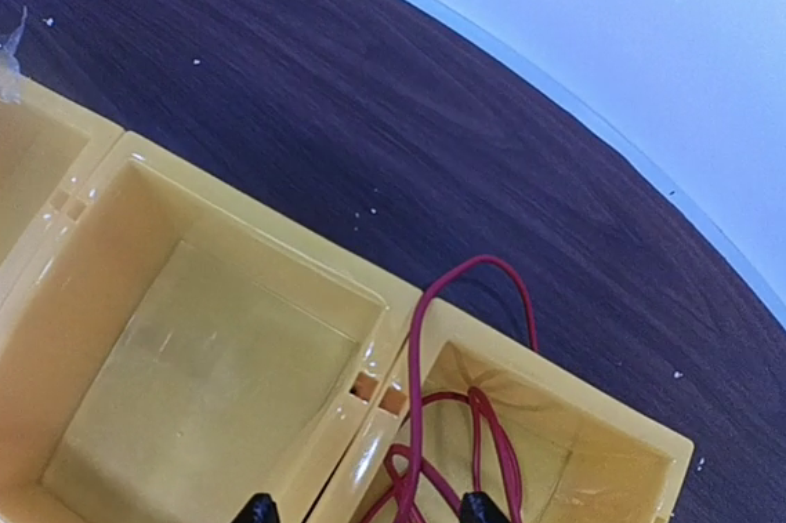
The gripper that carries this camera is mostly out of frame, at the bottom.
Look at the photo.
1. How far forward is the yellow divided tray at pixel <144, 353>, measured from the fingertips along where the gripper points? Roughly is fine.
about 10 centimeters
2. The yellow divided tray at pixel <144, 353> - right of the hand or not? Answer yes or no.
no
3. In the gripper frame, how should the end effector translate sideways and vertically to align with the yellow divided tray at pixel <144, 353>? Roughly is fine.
10 centimeters to the left, 3 centimeters down
